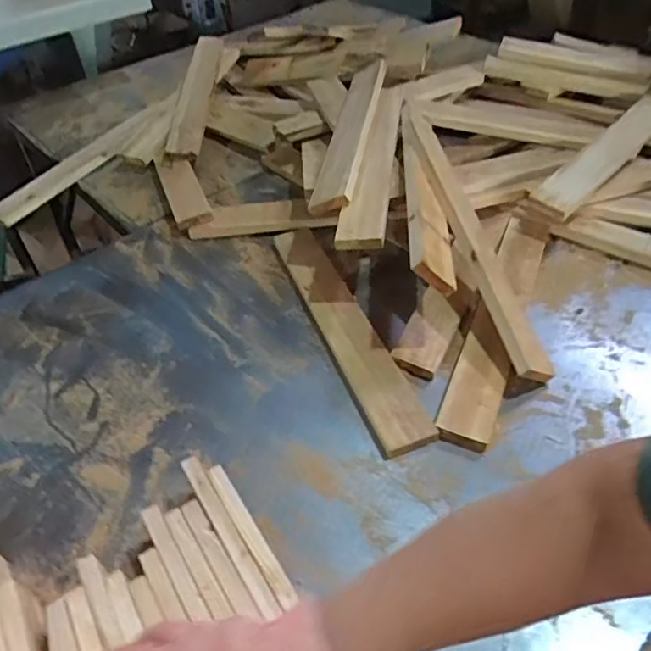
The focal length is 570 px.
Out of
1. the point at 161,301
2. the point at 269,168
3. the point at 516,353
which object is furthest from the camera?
the point at 269,168

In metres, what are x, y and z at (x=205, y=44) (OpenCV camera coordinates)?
(-0.343, -0.803, 1.638)

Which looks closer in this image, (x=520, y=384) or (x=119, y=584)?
(x=119, y=584)

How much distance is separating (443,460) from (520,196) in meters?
0.600

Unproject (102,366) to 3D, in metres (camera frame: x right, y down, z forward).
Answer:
(-0.346, 0.064, 0.888)

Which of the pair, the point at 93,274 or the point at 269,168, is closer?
the point at 93,274

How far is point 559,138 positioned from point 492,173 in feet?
0.685

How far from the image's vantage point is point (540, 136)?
1229 millimetres

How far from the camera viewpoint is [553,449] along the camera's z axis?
2.426ft

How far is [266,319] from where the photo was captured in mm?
957

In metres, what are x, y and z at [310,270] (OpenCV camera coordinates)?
(-0.026, -0.096, 1.010)

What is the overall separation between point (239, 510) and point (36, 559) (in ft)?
0.853

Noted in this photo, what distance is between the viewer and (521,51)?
1.461m

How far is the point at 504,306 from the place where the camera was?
833mm

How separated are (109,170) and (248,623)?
120.2cm

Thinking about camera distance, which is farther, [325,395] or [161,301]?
[161,301]

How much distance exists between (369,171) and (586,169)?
0.465 meters

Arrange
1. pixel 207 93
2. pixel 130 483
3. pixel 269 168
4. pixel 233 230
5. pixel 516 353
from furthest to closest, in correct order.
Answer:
1. pixel 207 93
2. pixel 269 168
3. pixel 233 230
4. pixel 516 353
5. pixel 130 483

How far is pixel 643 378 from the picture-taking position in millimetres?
831

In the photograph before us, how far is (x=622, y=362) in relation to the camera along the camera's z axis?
2.782 ft

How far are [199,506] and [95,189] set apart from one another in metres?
0.930

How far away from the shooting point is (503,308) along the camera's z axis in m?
0.826

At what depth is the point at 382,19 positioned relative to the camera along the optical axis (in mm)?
2401
